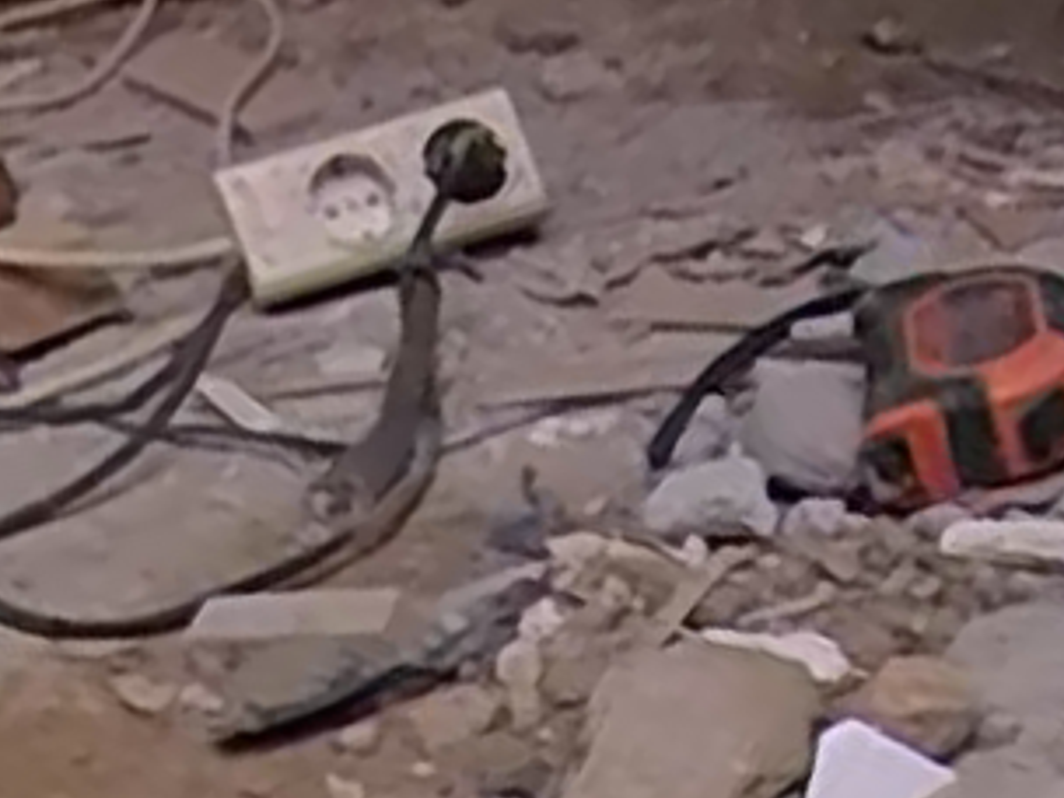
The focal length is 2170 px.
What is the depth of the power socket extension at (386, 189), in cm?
95.6
